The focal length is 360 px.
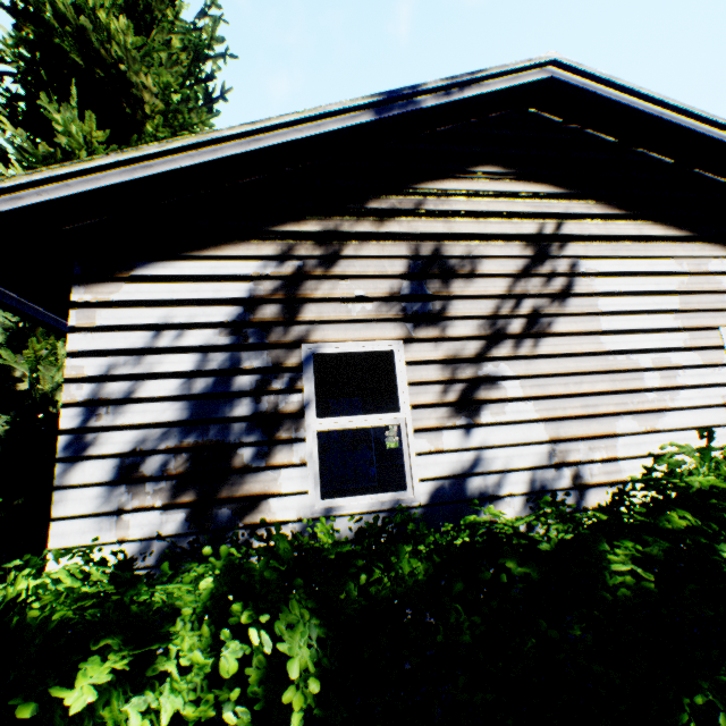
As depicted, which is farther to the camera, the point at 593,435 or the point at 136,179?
the point at 593,435

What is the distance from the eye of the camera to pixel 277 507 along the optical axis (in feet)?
10.6

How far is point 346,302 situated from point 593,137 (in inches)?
163

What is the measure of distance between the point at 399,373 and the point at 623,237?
342 centimetres

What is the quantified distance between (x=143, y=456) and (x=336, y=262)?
2588mm

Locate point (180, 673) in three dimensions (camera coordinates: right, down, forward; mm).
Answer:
(-818, 1395, 1632)

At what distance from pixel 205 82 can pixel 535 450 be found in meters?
14.6

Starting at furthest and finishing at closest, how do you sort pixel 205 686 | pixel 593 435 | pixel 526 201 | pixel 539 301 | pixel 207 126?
pixel 207 126 → pixel 526 201 → pixel 539 301 → pixel 593 435 → pixel 205 686

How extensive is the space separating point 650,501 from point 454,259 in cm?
292

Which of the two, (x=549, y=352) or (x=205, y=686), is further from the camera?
(x=549, y=352)

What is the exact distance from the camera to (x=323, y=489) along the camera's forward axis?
12781 mm

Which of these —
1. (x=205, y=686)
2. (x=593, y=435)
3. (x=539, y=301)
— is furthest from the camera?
(x=539, y=301)

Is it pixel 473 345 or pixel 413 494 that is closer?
pixel 413 494

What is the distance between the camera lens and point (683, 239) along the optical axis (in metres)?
4.66

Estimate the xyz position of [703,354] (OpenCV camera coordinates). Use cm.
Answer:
(405, -10, 431)

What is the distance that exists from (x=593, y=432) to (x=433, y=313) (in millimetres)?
2124

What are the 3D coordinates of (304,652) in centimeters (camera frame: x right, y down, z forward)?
(-23, 113, 142)

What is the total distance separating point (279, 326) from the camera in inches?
142

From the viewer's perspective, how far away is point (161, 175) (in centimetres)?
326

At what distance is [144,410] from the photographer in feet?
10.7

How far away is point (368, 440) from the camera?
13406 mm

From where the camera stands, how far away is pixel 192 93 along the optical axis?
12.8 metres

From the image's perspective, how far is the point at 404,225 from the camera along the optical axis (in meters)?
4.09
